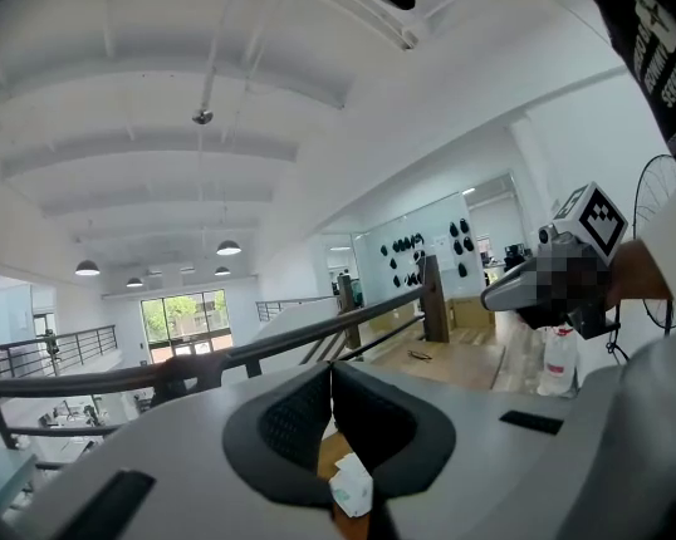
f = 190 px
estimated depth of point column 452, row 361: 2.5 feet
farther from viewpoint point column 191, row 261 vs point column 240, row 363: Point column 191, row 261
depth margin point column 241, row 219 over point column 302, row 280: 2.5 feet
est. distance point column 191, row 261 to point column 241, row 219: 7.6 feet
